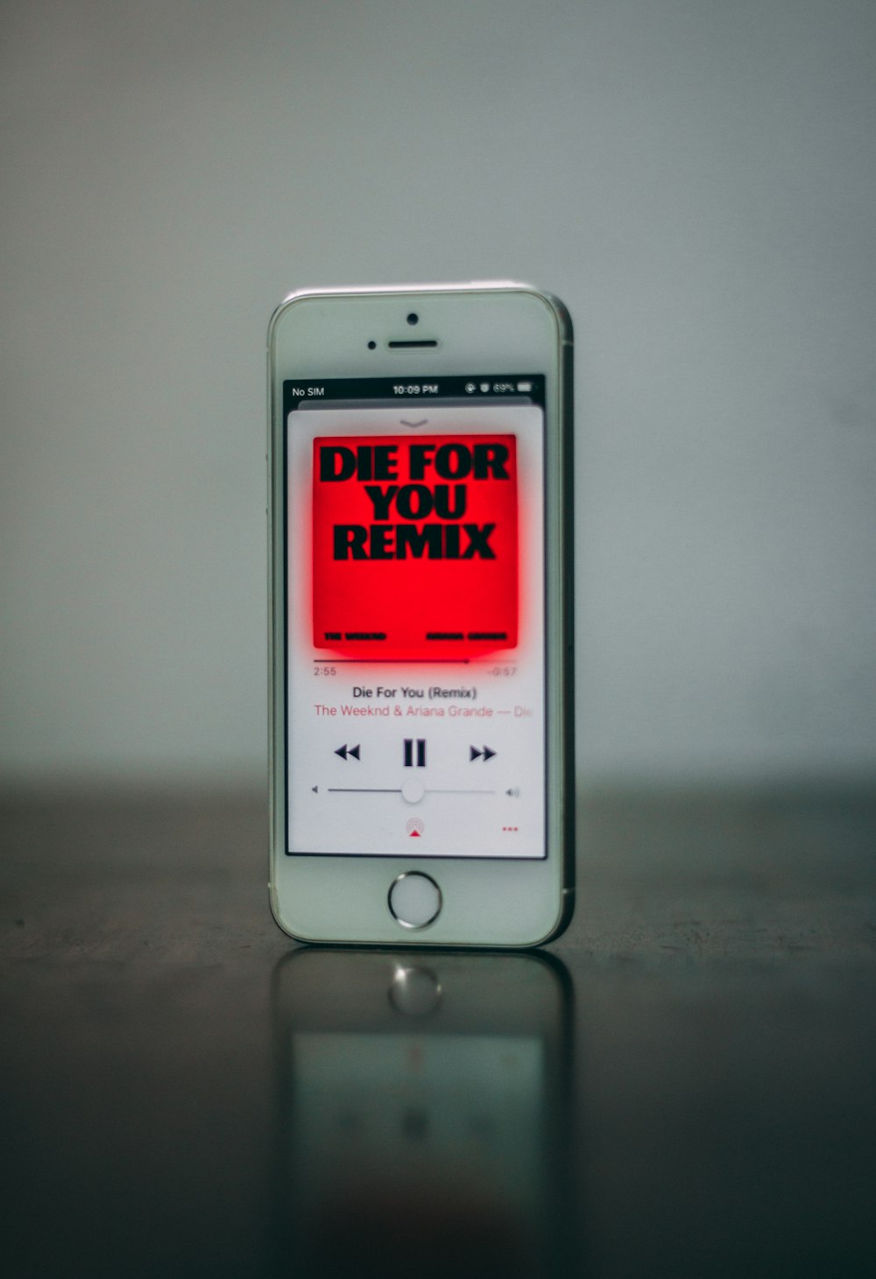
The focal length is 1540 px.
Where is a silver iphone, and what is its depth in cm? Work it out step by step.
Position in the image: (423, 616)
Edges: (418, 289), (423, 944)
Span in pixels = √((423 − 418)² + (944 − 289)²) = 655 px
Actual span ≈ 12.4 cm
Depth = focal length × actual span / span in pixels = 1540 × 12.4 / 655 = 29.2 cm
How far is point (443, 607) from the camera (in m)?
0.291
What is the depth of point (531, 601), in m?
0.288
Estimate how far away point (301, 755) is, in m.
0.292
